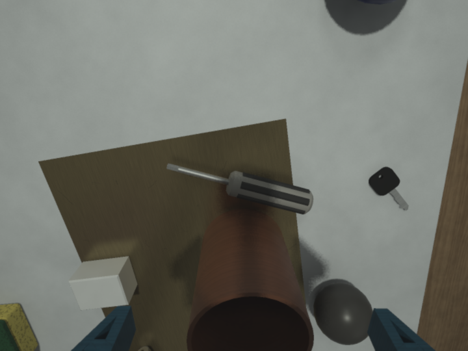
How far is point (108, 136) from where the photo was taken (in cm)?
24.9

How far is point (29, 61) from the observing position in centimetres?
22.7

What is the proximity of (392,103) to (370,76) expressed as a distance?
3.2 cm

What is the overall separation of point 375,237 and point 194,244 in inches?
7.30

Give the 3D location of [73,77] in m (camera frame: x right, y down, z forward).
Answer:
(-0.132, -0.081, 0.232)

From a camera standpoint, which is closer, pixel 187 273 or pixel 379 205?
pixel 379 205

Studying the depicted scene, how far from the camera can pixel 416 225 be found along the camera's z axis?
28.4 cm

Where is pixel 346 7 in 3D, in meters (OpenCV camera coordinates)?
(0.087, -0.129, 0.217)

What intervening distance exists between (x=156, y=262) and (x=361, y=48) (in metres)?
0.275

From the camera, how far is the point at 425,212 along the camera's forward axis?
279 millimetres

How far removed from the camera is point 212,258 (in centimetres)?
21.6

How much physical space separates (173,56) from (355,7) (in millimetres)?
147

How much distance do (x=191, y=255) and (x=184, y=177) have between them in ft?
0.284

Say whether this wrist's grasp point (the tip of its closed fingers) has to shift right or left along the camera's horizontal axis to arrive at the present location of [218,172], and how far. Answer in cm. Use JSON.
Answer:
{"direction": "left", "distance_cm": 2.0}

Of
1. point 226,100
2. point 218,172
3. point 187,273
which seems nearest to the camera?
point 226,100

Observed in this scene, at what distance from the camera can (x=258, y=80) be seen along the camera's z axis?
0.234m

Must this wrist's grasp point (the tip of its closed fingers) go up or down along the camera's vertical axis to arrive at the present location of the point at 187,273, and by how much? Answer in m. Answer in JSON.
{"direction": "down", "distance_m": 0.054}

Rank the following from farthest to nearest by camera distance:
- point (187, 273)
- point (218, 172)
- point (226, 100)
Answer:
point (187, 273)
point (218, 172)
point (226, 100)

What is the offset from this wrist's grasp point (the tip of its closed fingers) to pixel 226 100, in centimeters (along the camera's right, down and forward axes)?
(-1.3, -11.5, 14.0)

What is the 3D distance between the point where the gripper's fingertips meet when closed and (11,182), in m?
0.272

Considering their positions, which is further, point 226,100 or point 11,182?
point 11,182

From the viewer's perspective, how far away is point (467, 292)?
57.07 inches

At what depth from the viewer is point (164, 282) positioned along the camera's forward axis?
30.4cm

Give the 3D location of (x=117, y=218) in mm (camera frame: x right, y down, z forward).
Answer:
(-114, 42, 276)

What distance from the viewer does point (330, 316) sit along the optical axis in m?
0.264

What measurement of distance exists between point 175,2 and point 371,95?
6.92 inches
